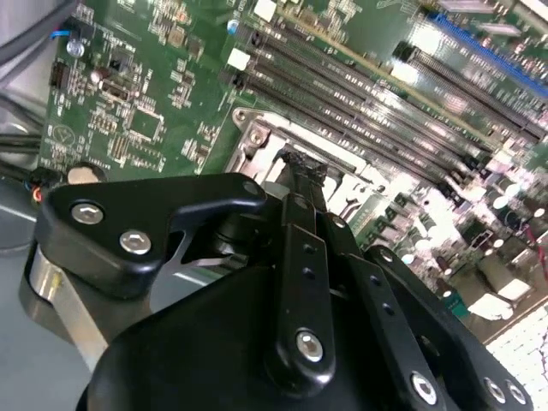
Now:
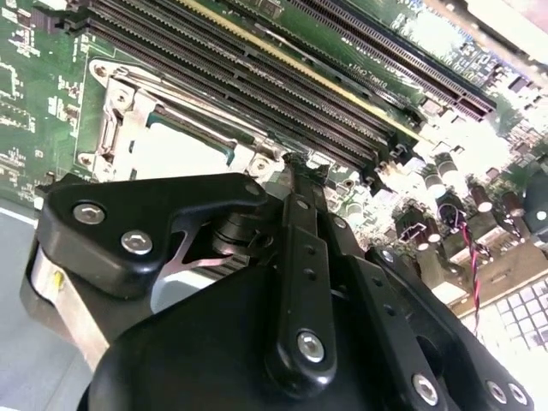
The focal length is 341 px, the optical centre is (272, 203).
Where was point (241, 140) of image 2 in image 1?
[347, 170]
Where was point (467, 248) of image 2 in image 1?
[526, 249]
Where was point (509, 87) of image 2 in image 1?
out of view
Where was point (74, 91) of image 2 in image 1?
[210, 134]
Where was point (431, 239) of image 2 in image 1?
[495, 244]
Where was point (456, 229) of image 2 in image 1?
[520, 231]
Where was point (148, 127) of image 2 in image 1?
[274, 162]
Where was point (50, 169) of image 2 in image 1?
hidden
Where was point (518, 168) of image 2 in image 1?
out of view
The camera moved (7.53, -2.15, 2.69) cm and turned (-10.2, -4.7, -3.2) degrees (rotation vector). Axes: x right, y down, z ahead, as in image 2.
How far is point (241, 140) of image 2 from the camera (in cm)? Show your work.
Same point in image 1: (347, 170)
Lens distortion: small
Without the rotation = (347, 170) rotated by (10.2, 4.7, 3.2) degrees = (384, 111)
Shift in x = 384 − 241 = 143 px
Pixels from centre = 384 − 272 = 112 px
Depth = (focal length × move right − pixels from centre × move ahead) ÷ shift = (341 × 7.53 − 112 × 2.69) ÷ 143 = (2567.73 − 301.28) ÷ 143 = 2266.45 ÷ 143 = 15.8 cm
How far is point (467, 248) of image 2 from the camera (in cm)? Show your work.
Same point in image 1: (526, 249)
Lens distortion: small
Without the rotation = (526, 249) rotated by (10.2, 4.7, 3.2) degrees = (567, 205)
Shift in x = 567 − 467 = 100 px
Pixels from centre = 567 − 272 = 295 px
Depth = (focal length × move right − pixels from centre × move ahead) ÷ shift = (341 × 7.53 − 295 × 2.69) ÷ 100 = (2567.73 − 793.55) ÷ 100 = 1774.18 ÷ 100 = 17.7 cm
